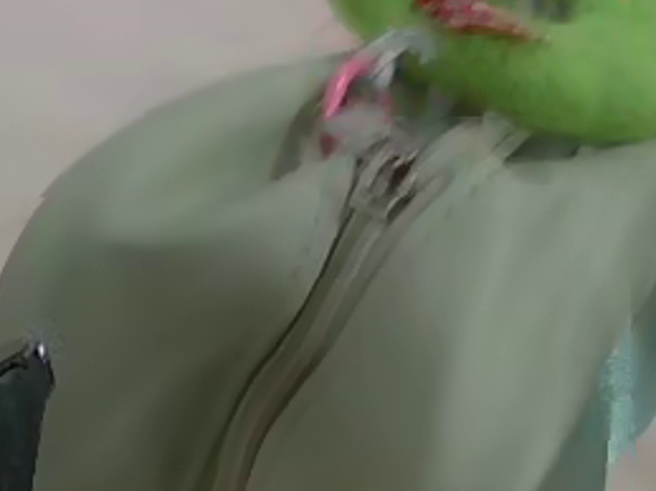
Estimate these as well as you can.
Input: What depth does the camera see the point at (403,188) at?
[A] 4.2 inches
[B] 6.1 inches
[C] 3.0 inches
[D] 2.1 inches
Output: B
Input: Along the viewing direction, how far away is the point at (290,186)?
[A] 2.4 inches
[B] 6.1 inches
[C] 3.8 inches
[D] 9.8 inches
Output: B
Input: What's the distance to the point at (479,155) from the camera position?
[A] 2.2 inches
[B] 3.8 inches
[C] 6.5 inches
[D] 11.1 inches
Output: C
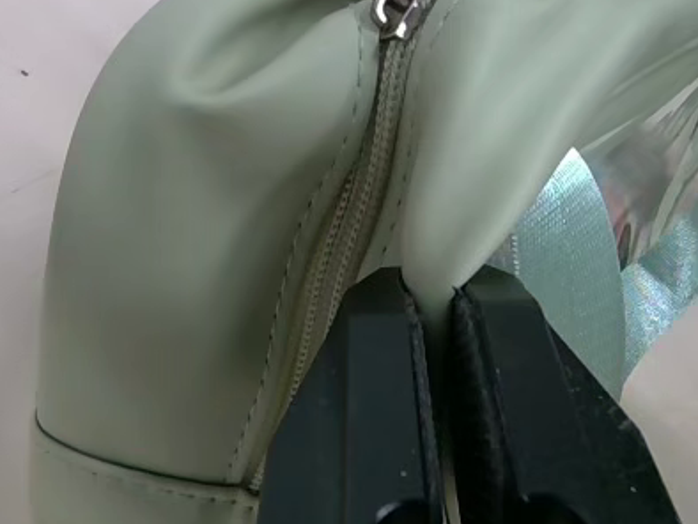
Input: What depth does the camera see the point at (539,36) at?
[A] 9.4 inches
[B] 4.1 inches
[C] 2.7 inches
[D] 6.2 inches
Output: B
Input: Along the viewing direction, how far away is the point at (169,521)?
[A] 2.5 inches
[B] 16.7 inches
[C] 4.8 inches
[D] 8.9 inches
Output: C
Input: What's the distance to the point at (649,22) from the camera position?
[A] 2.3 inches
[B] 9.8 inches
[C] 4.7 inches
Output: C
